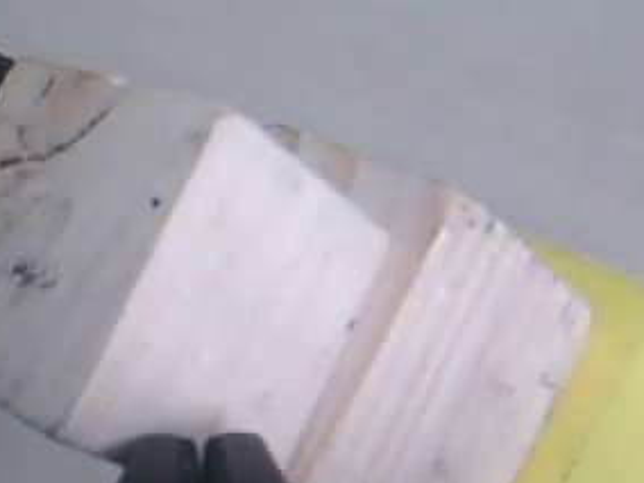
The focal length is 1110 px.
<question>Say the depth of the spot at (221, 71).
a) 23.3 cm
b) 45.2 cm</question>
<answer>b</answer>
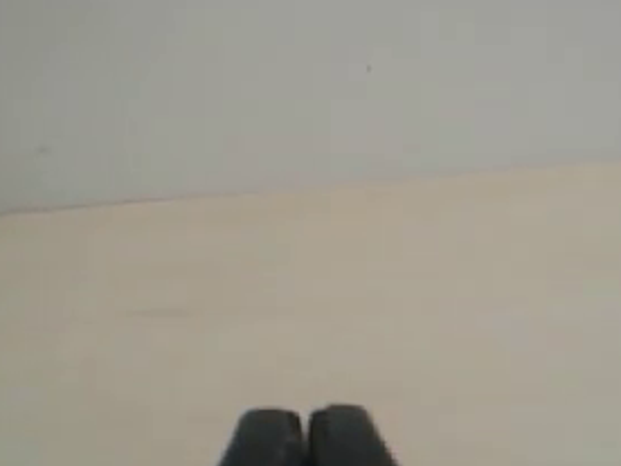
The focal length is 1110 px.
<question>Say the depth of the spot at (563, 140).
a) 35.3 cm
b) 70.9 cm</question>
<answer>b</answer>
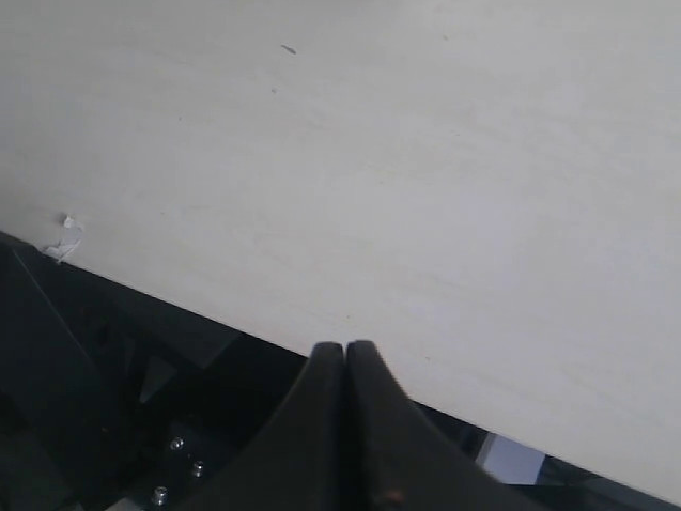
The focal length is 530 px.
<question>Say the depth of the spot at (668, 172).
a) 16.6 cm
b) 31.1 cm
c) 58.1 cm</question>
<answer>b</answer>
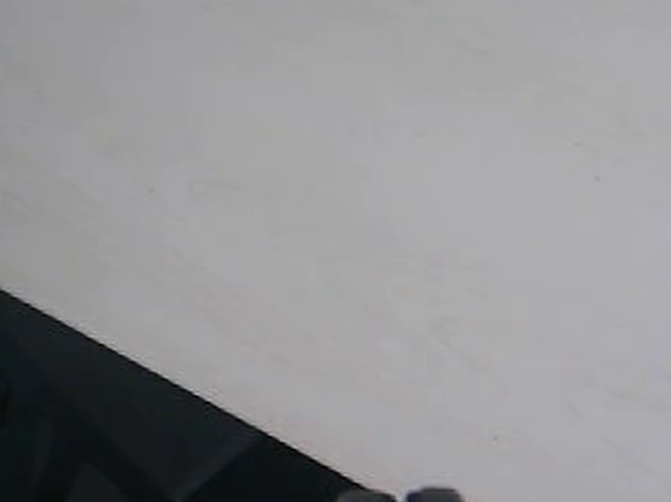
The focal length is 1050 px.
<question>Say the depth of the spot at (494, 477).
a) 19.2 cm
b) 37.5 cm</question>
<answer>b</answer>
